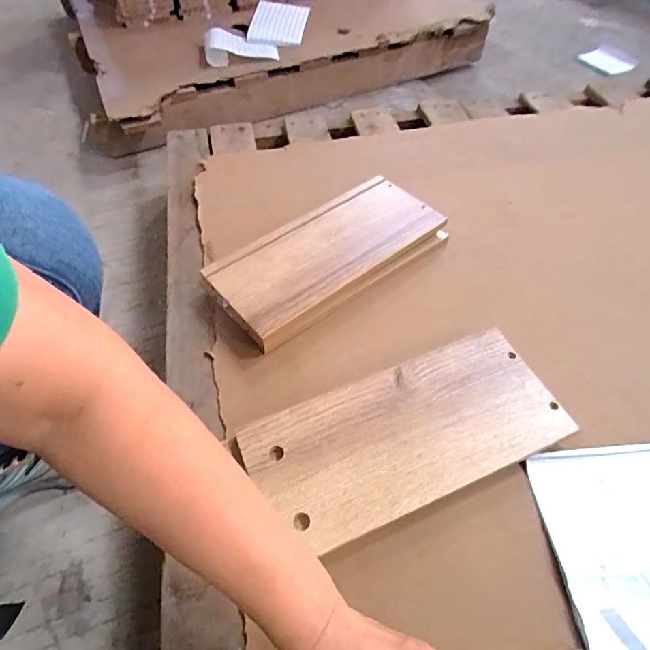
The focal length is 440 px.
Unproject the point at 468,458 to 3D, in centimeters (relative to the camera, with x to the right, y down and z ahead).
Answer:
(12.8, 12.0, 39.0)

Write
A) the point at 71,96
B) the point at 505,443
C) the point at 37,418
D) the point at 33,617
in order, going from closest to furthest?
the point at 37,418 < the point at 505,443 < the point at 33,617 < the point at 71,96

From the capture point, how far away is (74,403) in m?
0.222

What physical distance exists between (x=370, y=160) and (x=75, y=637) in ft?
2.444

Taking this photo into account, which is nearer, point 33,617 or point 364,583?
point 364,583

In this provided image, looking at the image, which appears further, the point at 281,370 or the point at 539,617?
the point at 281,370

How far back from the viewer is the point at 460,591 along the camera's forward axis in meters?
0.354

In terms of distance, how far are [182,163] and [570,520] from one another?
0.749 m

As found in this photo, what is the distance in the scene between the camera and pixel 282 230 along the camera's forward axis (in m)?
0.564

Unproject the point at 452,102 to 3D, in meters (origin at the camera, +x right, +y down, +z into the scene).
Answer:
(0.254, -0.442, 0.867)

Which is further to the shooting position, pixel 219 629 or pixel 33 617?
pixel 33 617

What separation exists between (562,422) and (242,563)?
1.057ft

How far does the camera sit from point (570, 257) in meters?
0.580

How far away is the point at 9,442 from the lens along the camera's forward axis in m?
0.233

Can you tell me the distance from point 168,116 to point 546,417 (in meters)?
0.981

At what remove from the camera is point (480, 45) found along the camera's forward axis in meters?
1.108

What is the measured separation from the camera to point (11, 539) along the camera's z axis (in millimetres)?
499

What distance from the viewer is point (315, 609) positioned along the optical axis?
0.246 m

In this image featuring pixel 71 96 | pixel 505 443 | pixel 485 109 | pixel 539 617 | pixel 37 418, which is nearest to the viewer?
pixel 37 418

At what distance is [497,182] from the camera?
67.8 centimetres

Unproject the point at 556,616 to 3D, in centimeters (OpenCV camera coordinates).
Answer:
(18.0, 22.6, 33.8)

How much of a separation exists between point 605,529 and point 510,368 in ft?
0.518

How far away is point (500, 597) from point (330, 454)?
6.92 inches
